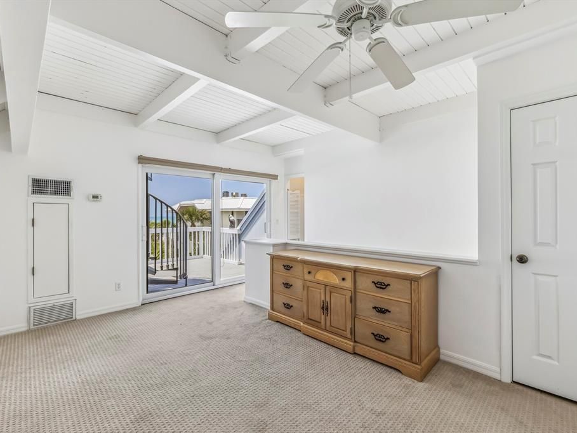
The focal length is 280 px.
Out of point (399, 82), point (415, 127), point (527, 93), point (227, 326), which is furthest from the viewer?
point (415, 127)

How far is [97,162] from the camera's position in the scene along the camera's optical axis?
3.72 meters

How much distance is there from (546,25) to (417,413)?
264cm

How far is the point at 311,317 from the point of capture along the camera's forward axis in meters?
2.87

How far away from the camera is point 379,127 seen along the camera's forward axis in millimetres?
4151

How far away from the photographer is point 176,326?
325 cm

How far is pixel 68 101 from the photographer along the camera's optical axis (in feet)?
11.4

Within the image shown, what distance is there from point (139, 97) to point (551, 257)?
4227 mm

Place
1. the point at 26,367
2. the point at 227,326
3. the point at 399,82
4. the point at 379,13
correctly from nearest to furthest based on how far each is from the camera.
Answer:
the point at 379,13
the point at 399,82
the point at 26,367
the point at 227,326

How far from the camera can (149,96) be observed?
335cm

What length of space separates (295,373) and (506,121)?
253 centimetres

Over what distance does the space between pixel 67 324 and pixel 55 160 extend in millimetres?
1921

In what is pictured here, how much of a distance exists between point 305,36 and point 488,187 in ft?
6.13

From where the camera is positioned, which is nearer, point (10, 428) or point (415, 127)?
point (10, 428)

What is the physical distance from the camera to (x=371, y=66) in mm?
2643

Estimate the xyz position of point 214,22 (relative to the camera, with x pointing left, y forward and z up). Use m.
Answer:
(0.54, 2.12, 1.45)

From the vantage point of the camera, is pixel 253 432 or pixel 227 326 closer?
pixel 253 432

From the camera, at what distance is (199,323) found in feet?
10.9

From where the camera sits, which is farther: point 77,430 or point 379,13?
point 77,430

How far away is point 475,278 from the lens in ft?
7.27

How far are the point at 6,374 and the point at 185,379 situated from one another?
144 centimetres

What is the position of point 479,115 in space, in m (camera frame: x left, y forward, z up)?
(-1.54, 2.19, 0.81)

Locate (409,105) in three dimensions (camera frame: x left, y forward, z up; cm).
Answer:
(-161, 364, 146)
